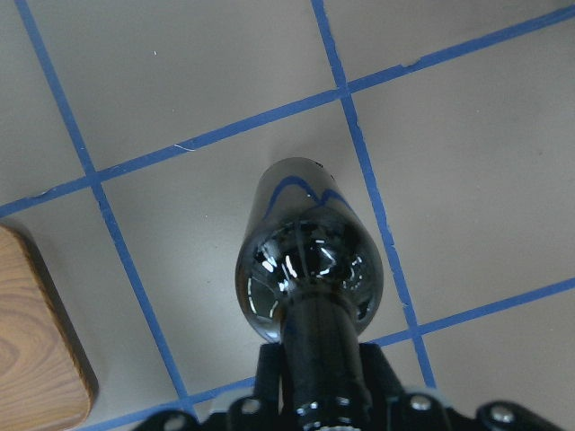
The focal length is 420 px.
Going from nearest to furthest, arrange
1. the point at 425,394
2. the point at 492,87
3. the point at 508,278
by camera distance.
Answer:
the point at 425,394 < the point at 492,87 < the point at 508,278

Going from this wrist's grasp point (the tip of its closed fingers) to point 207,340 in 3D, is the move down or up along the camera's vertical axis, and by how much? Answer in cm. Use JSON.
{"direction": "down", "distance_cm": 6.7}

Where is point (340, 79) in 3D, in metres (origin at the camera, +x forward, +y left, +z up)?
(0.365, -0.042, 0.118)

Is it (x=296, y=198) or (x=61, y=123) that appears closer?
(x=296, y=198)

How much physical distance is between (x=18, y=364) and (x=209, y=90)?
13.20 inches

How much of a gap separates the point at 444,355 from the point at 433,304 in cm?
5.5

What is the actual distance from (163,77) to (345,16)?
0.549ft

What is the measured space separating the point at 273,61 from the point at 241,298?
0.808 feet

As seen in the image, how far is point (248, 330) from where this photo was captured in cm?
40.9

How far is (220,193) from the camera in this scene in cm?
38.5

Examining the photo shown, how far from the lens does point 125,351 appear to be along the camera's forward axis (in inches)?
16.30

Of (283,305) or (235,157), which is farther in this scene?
(235,157)

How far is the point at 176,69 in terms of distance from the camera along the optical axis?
0.365m

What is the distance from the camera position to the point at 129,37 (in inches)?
14.20

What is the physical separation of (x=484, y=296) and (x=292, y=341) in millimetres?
324

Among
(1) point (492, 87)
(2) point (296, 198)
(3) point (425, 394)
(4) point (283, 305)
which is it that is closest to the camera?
(3) point (425, 394)

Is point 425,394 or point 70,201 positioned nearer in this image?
point 425,394

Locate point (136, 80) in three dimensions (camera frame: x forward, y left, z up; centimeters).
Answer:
(36.7, 13.9, 11.7)

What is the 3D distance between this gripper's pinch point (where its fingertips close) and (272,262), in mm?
46

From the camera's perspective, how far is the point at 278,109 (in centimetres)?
37.0

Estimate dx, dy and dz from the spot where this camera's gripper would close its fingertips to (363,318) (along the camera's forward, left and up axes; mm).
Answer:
(19, -20, 15)

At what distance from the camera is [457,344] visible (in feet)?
1.341

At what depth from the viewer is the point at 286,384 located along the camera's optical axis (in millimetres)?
123

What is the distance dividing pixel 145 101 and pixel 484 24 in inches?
11.93

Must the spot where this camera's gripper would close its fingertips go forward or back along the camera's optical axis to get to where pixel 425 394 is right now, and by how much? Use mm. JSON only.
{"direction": "back", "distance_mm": 43}

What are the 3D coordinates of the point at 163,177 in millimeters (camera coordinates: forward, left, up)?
(382, 119, 33)

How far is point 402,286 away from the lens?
0.399 meters
